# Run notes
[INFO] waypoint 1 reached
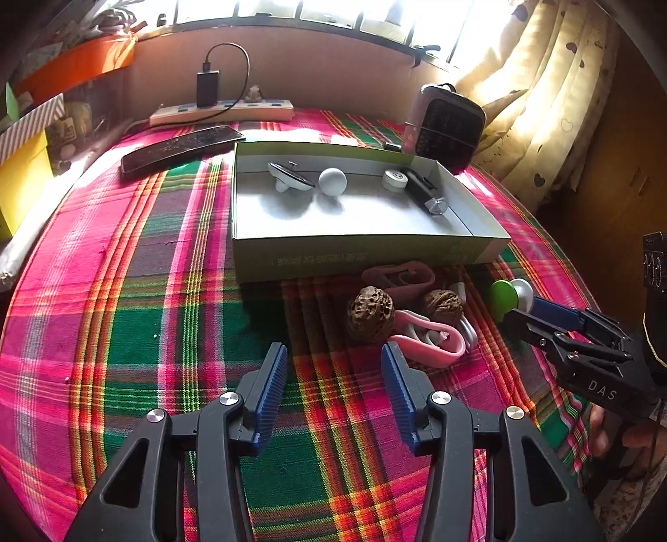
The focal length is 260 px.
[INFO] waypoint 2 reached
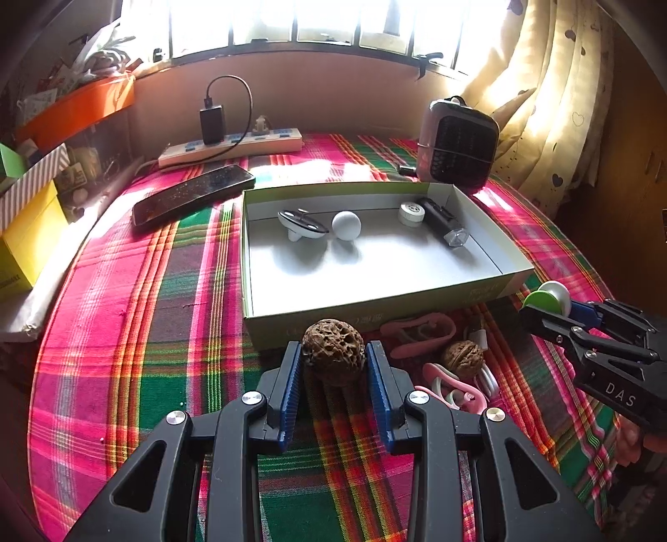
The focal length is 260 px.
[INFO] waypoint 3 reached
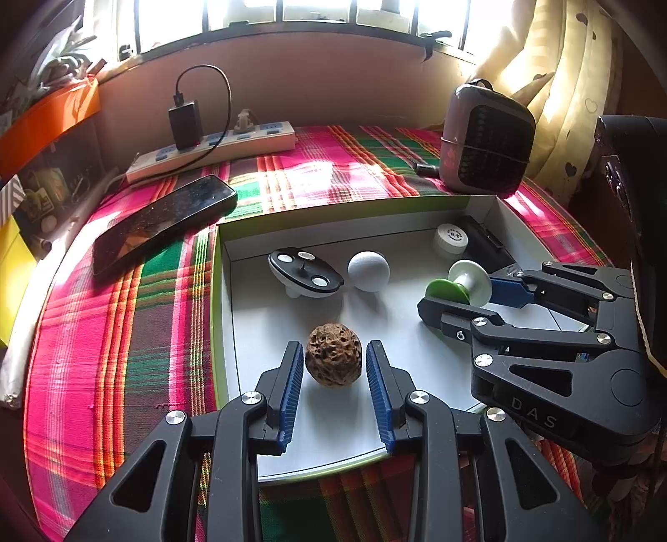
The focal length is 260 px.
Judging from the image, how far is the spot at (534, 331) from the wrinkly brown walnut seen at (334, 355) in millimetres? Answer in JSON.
{"answer_mm": 88}

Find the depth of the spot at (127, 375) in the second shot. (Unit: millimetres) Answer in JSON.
{"answer_mm": 126}

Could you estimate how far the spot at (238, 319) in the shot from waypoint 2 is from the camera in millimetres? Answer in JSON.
{"answer_mm": 168}

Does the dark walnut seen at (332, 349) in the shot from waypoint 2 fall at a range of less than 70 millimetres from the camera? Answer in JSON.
{"answer": false}

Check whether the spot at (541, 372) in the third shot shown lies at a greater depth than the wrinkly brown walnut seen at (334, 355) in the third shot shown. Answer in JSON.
{"answer": false}

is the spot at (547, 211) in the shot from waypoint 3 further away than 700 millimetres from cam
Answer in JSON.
{"answer": false}

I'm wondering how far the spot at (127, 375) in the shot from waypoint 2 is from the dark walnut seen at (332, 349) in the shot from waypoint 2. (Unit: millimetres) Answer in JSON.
{"answer_mm": 147}

